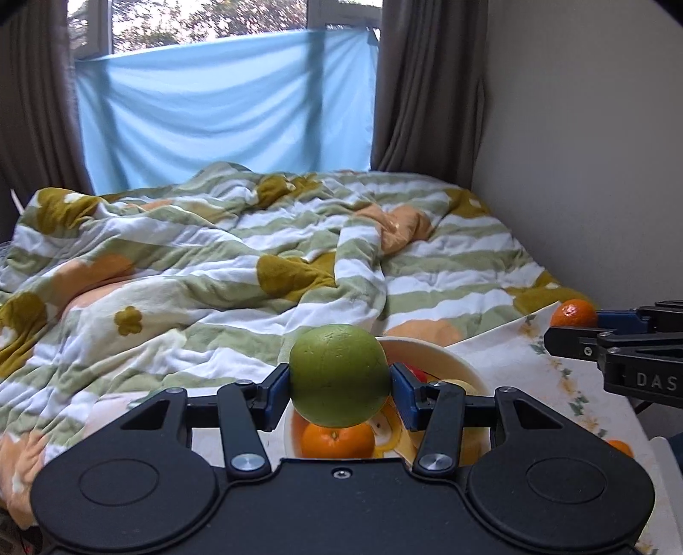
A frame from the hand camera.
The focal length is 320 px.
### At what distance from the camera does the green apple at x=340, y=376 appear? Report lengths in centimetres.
About 12.3 cm

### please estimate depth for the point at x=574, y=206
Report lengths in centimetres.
About 74.6 cm

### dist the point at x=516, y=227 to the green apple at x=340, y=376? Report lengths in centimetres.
About 115.9 cm

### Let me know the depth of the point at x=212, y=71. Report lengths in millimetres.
About 948 mm

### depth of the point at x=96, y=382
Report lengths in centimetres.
About 46.6 cm

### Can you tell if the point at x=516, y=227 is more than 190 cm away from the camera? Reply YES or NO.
NO

